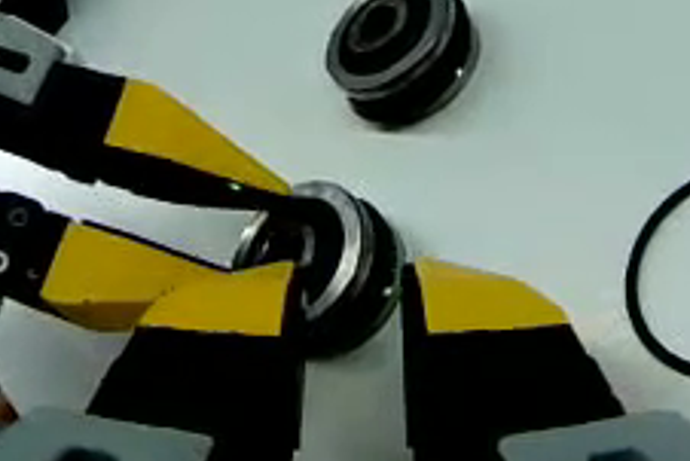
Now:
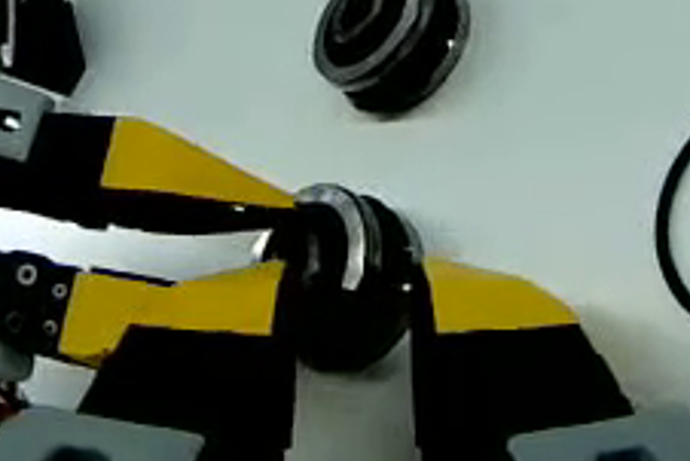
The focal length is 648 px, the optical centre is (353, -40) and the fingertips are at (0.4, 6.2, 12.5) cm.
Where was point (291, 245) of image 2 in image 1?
[285, 233]
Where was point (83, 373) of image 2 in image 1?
[60, 328]
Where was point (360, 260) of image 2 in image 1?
[353, 259]
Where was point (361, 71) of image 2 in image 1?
[373, 83]
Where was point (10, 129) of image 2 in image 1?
[17, 71]
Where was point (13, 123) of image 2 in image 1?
[21, 66]
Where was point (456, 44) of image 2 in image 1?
[464, 72]
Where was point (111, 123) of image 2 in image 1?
[121, 83]
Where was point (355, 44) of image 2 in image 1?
[371, 56]
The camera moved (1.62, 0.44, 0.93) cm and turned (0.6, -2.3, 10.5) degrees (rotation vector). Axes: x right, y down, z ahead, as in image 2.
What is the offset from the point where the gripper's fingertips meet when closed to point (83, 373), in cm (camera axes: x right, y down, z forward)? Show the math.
In image 1: (60, 328)
Lens distortion: too large to triangulate
Depth by eye ≈ 21.0 cm
Right of the camera ≈ -11.1 cm
Down from the camera ≈ 17.0 cm
From the fingertips = (right, down, depth) − fingertips = (-11.1, 17.0, 21.0) − (0.4, 6.2, 12.5) = (-11.5, 10.8, 8.5) cm
Between the fingers? no
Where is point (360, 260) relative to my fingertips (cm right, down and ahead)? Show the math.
In image 1: (353, 259)
Lens distortion: noticeable, but triangulation still works here
Corrected for the turn = (353, 259) rotated by (-0.6, 2.3, -10.5) degrees = (434, 261)
Parallax in x = 434 − 360 = 74 px
Pixels from centre = 434 − 353 = 81 px
Depth = (focal length × move right − pixels from centre × move ahead) / parallax = (648 × 1.62 − 81 × 0.93) / 74 = (1049.76 − 75.33) / 74 = 974.43 / 74 = 13.2 cm
Right of the camera ≈ 0.1 cm
Down from the camera ≈ 6.6 cm
From the fingertips = (right, down, depth) − fingertips = (0.1, 6.6, 13.2) − (0.4, 6.2, 12.5) = (-0.3, 0.4, 0.7) cm
Between the fingers? maybe
